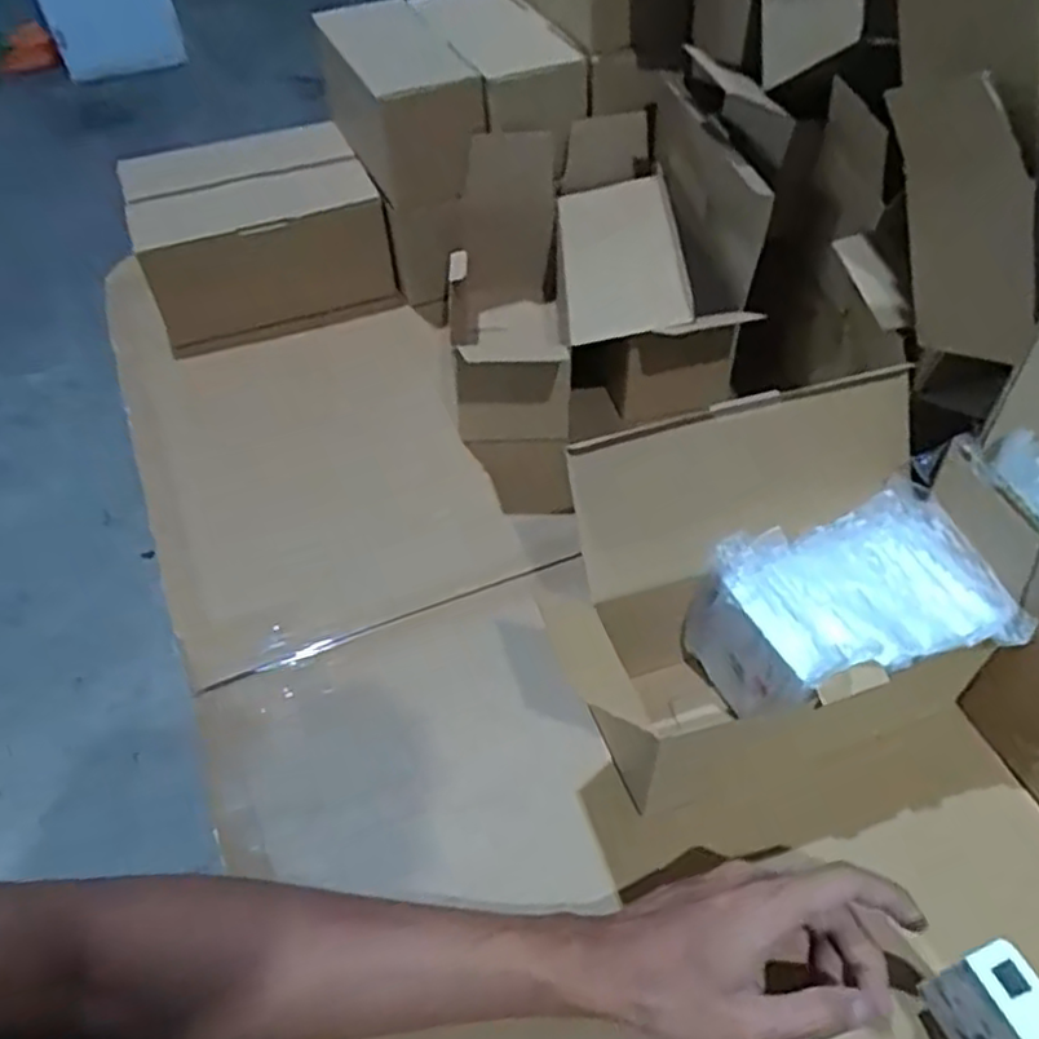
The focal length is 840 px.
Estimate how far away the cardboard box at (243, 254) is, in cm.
79.8
